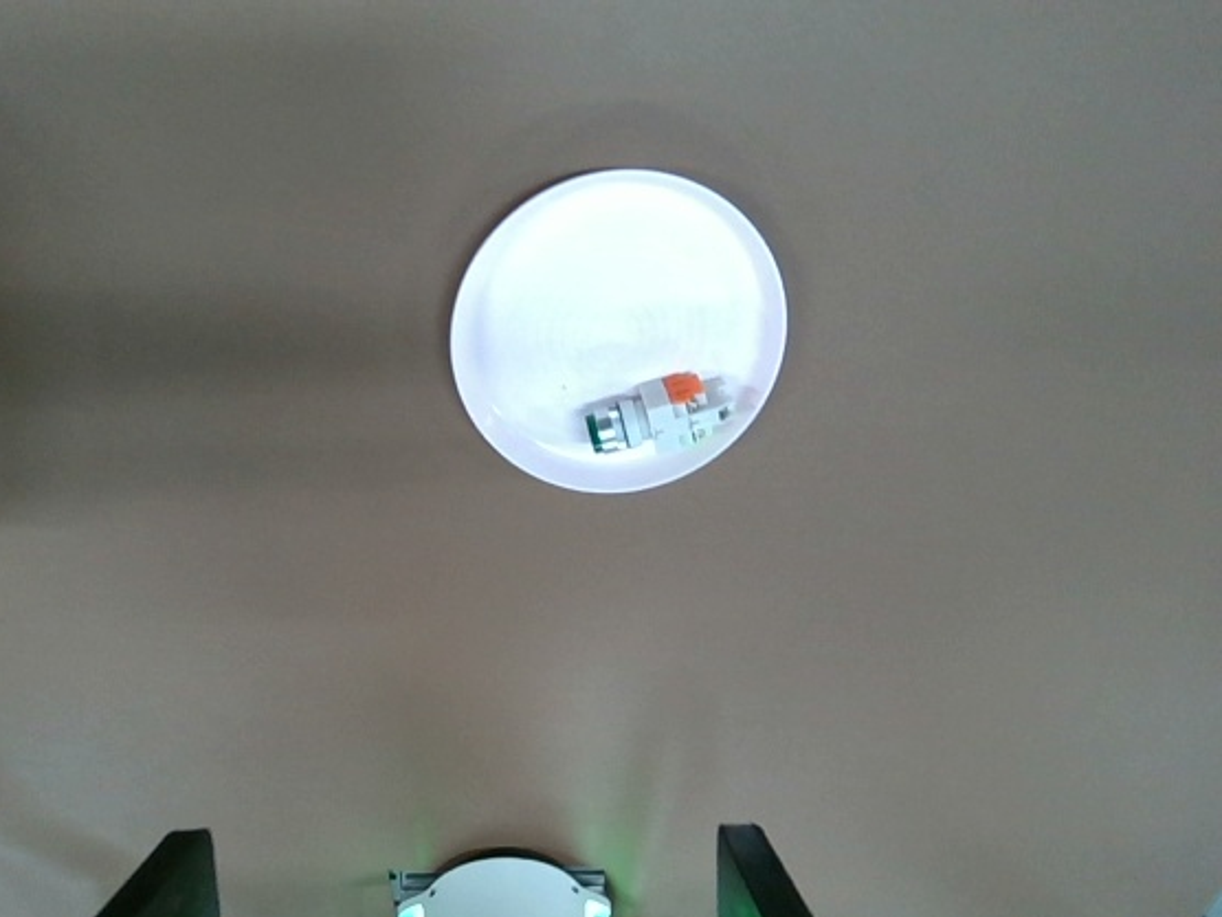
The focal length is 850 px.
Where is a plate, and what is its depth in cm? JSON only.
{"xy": [623, 280], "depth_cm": 46.4}
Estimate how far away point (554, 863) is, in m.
0.740
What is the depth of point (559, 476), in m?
0.517
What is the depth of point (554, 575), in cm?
57.3
